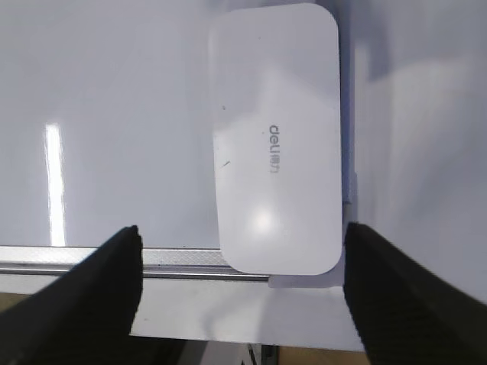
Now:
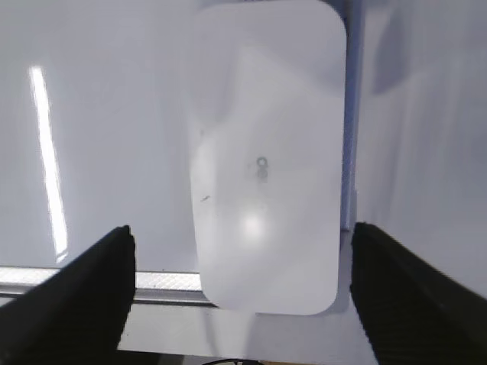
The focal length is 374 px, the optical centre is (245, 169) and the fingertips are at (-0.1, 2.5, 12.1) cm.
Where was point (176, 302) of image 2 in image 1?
[197, 274]
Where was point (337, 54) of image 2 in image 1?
[330, 49]
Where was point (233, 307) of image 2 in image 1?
[251, 265]
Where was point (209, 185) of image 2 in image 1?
[229, 154]
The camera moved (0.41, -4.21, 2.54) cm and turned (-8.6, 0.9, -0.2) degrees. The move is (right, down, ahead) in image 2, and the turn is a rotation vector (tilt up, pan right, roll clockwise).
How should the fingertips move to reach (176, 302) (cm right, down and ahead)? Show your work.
Match in image 1: (197, 274)
Lens distortion: small
Corrected for the turn = (197, 274) rotated by (8.6, -0.9, 0.2) degrees = (192, 215)
Shift in y = 215 - 302 = -87 px
Pixels from centre = 215 - 169 = 46 px
Depth = (focal length × move down - pixels from centre × move ahead) / shift = (374 × (-4.21) - 46 × 2.54) / (-87) = (-1574.54 - 116.84) / (-87) = -1691.38 / (-87) = 19.4 cm
Right of the camera = (x - centre x) × depth / focal length = (176 - 245) × 19.4 / 374 = -3.6 cm
Down from the camera = (y - centre y) × depth / focal length = (302 - 169) × 19.4 / 374 = 6.9 cm
From the fingertips = (right, down, depth) - fingertips = (-3.6, 6.9, 19.4) - (-0.1, 2.5, 12.1) = (-3.5, 4.4, 7.3) cm
Between the fingers? no
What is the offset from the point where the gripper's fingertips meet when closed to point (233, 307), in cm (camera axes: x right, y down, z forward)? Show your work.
Match in image 1: (251, 265)
Lens distortion: small
Corrected for the turn = (251, 265) rotated by (8.6, -0.9, 0.2) degrees = (245, 207)
Shift in y = 207 - 307 = -100 px
Pixels from centre = 207 - 169 = 38 px
Depth = (focal length × move down - pixels from centre × move ahead) / shift = (374 × (-4.21) - 38 × 2.54) / (-100) = (-1574.54 - 96.52) / (-100) = -1671.06 / (-100) = 16.7 cm
Right of the camera = (x - centre x) × depth / focal length = (233 - 245) × 16.7 / 374 = -0.5 cm
Down from the camera = (y - centre y) × depth / focal length = (307 - 169) × 16.7 / 374 = 6.2 cm
From the fingertips = (right, down, depth) - fingertips = (-0.5, 6.2, 16.7) - (-0.1, 2.5, 12.1) = (-0.4, 3.7, 4.6) cm
Between the fingers? no
